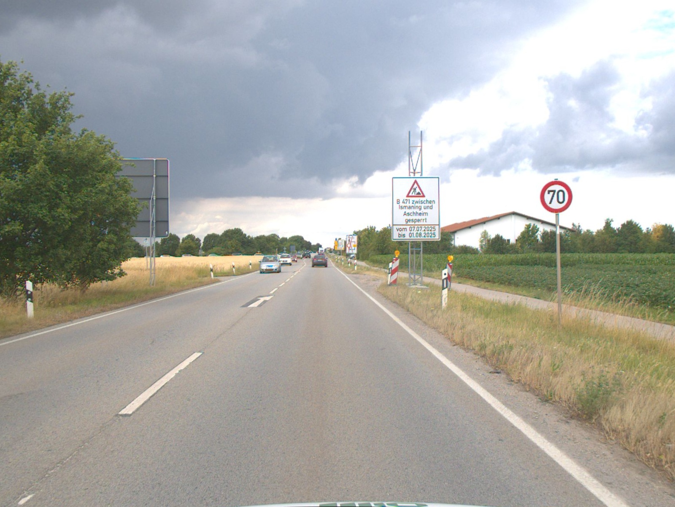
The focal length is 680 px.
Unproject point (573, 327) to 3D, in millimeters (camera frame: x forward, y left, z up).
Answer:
(12042, -4177, -1236)

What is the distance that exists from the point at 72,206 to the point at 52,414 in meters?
14.3

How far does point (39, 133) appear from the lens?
21154mm

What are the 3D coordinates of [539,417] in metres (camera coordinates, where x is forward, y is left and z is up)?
(6.29, -1.86, -1.44)

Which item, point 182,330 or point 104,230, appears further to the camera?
point 104,230

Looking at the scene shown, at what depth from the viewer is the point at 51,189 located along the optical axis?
19.4m

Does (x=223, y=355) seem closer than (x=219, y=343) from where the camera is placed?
Yes

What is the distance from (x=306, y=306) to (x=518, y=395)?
1215cm

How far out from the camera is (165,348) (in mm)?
10923

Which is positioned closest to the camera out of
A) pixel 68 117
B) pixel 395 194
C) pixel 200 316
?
pixel 200 316

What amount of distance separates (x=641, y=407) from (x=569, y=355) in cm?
266

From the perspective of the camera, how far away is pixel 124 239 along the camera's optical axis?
25.8m

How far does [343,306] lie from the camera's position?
19.5 metres

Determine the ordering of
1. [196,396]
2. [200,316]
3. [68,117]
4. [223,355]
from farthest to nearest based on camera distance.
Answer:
[68,117] > [200,316] > [223,355] > [196,396]

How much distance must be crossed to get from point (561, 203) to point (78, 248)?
15.1 m

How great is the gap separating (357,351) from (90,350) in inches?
169

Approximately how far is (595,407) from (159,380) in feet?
15.7

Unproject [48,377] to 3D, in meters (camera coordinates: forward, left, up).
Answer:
(8.39, 3.56, -1.45)

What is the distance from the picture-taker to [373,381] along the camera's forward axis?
806 cm

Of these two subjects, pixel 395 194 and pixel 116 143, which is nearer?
pixel 116 143

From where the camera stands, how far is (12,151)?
62.8 feet

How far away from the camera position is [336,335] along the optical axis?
12.6 metres

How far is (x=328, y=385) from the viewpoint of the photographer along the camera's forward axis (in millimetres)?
7723
